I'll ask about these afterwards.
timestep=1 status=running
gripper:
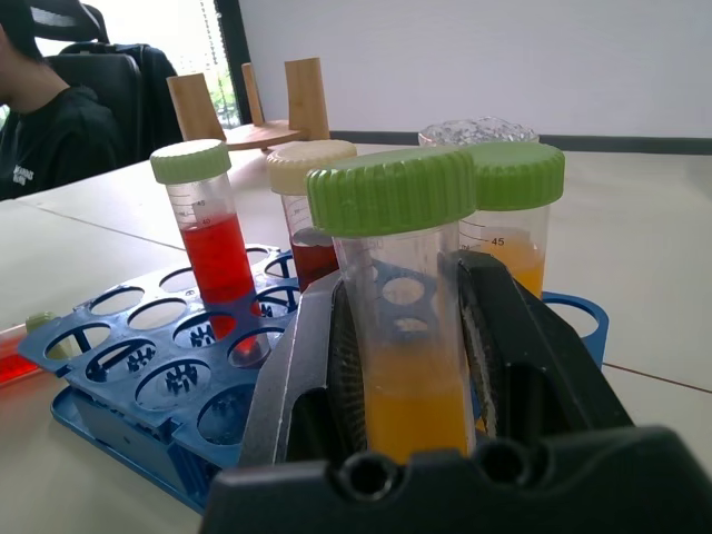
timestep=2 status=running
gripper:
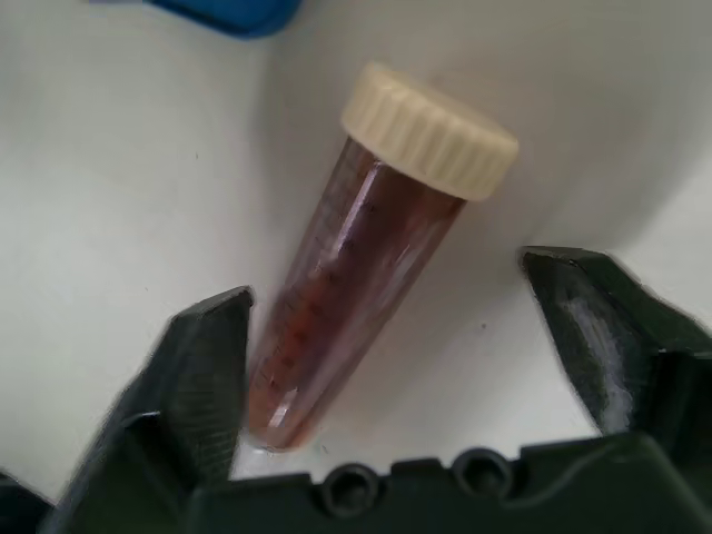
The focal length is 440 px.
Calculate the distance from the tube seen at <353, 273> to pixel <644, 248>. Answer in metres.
0.066 metres
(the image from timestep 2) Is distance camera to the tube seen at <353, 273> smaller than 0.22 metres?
yes
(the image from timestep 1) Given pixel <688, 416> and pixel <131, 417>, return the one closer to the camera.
pixel <131, 417>
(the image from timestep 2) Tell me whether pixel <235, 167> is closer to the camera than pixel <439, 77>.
no
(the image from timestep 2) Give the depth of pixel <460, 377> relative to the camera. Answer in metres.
0.119 metres
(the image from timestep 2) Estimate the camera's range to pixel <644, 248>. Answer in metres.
0.097 metres
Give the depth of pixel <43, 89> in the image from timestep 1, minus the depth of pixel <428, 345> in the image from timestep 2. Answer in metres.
0.762 metres
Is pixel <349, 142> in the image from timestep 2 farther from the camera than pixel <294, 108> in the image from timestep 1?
no
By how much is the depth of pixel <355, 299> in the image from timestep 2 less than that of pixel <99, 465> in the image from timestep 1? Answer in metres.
0.098 metres
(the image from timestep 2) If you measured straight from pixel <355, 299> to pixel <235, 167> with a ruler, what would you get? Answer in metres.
0.054 metres
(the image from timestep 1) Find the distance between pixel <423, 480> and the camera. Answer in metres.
0.058 metres
